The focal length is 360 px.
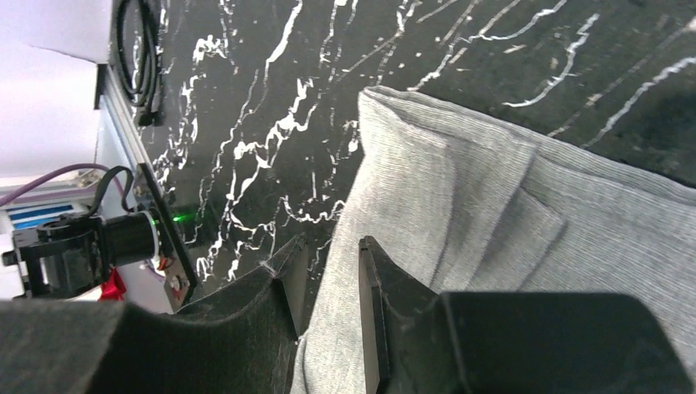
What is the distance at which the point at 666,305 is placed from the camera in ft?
0.37

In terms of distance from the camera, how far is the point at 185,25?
1.097 ft

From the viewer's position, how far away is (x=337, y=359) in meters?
0.22

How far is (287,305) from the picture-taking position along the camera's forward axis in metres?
0.11

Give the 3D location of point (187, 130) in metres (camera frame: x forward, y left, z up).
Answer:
(0.366, 0.167, 0.072)

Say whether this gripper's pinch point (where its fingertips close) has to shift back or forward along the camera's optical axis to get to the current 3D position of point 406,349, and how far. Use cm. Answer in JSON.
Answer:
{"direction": "back", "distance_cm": 9.9}

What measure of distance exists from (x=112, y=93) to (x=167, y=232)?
262 mm

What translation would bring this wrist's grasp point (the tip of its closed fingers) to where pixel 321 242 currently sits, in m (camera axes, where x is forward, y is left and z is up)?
(0.092, 0.011, -0.011)

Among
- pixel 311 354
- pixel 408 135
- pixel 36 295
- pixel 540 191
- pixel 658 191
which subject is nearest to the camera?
pixel 658 191

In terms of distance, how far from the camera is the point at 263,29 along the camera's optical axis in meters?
0.25

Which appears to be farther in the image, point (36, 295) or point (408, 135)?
point (36, 295)

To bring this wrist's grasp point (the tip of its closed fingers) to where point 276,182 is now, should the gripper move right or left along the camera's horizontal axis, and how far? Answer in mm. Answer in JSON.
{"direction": "left", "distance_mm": 47}

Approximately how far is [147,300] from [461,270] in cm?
59.3

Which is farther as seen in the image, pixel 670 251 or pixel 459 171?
pixel 459 171

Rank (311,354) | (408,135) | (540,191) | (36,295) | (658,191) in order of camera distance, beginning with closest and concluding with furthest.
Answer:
(658,191) → (540,191) → (408,135) → (311,354) → (36,295)

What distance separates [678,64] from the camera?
0.354ft

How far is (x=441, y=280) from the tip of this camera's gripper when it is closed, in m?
0.06

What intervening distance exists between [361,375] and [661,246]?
16.3 cm

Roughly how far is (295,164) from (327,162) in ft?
0.10

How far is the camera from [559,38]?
0.13 metres

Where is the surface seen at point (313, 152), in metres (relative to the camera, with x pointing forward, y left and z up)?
(0.233, 0.023, 0.032)

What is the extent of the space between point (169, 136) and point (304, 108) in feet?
0.81

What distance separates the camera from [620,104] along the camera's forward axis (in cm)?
11.9

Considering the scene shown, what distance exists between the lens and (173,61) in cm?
36.5

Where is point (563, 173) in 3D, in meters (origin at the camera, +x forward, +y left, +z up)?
(0.128, -0.078, 0.010)

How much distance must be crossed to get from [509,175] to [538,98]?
0.03 meters

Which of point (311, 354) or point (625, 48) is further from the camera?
point (311, 354)
